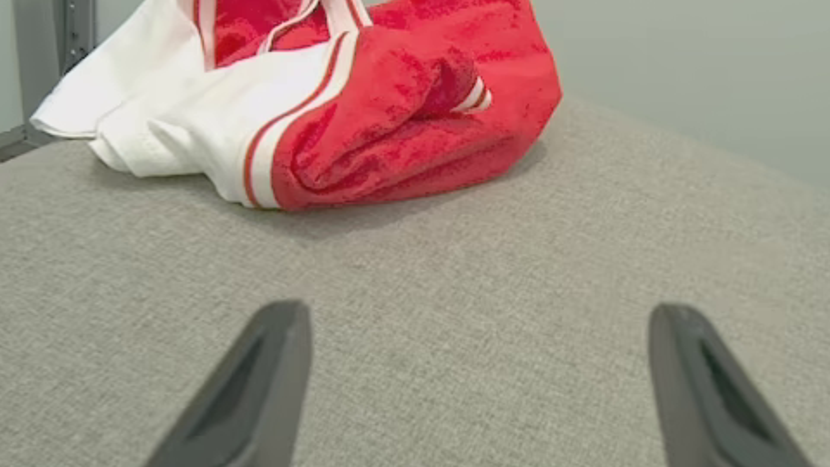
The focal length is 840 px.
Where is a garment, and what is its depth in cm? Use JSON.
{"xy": [280, 89], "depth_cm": 34.5}
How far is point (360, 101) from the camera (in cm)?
32.6
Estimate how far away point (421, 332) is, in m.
0.296
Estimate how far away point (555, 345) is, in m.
0.303
